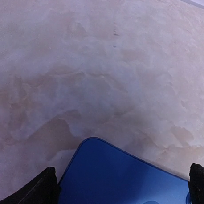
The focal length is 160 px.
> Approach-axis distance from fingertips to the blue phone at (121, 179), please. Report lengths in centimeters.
0.7 cm.
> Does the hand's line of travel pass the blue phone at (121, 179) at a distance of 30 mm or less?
Yes.
